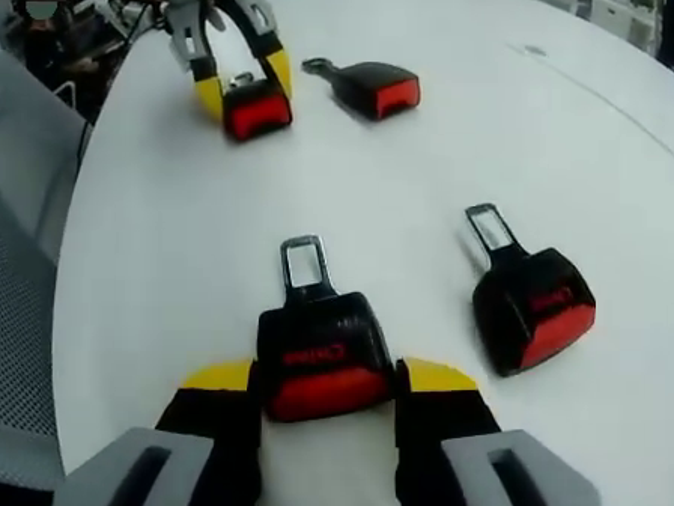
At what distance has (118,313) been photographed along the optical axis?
0.520 ft

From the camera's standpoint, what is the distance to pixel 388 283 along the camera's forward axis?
16.0 centimetres

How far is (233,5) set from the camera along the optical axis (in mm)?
207

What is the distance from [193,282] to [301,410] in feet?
0.33

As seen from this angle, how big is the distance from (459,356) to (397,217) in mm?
88

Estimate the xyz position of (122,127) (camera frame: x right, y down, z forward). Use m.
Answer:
(-0.268, -0.153, 0.310)

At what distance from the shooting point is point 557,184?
19.1 centimetres

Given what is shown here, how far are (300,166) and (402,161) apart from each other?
73mm

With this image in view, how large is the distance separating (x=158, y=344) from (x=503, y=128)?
29.6 cm

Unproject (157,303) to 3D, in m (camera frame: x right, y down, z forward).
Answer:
(-0.103, 0.031, 0.162)

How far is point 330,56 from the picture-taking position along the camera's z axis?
13.84 inches

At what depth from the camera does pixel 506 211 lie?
181mm

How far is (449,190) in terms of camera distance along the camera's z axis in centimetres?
19.5

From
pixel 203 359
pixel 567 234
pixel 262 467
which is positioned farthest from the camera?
pixel 567 234

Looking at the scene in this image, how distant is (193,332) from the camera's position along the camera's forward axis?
15.1 cm

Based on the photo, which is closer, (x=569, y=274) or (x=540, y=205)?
(x=569, y=274)

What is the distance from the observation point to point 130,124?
311 mm

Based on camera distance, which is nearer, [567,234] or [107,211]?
[567,234]

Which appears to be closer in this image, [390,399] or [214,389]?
[214,389]

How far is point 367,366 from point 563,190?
0.19 metres

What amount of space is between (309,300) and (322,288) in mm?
11

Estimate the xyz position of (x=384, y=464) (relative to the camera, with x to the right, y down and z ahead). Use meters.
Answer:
(0.021, 0.087, 0.110)

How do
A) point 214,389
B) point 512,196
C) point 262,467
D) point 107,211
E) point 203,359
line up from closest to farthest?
point 214,389 < point 262,467 < point 203,359 < point 512,196 < point 107,211
